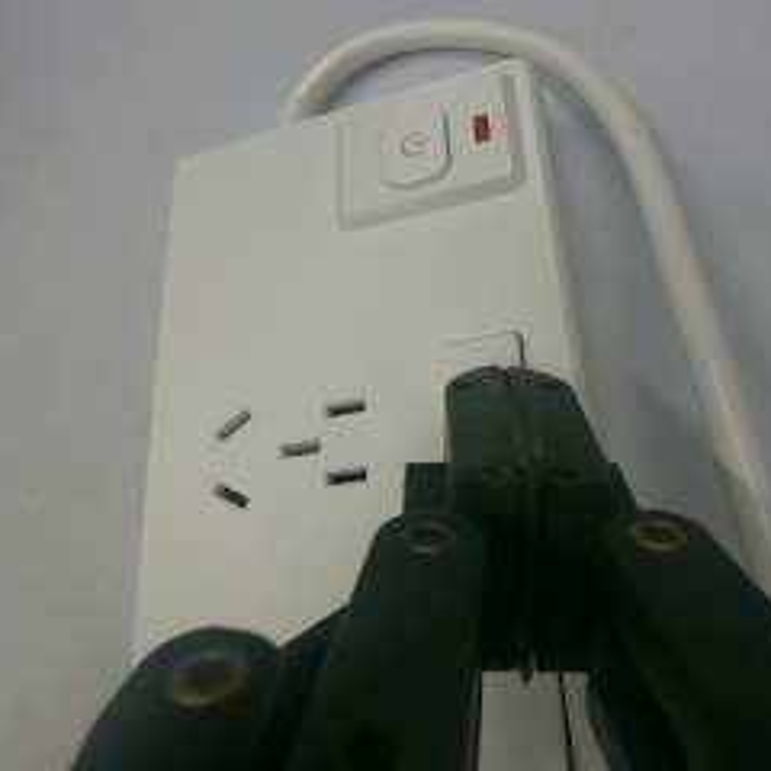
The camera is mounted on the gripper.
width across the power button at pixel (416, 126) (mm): 13
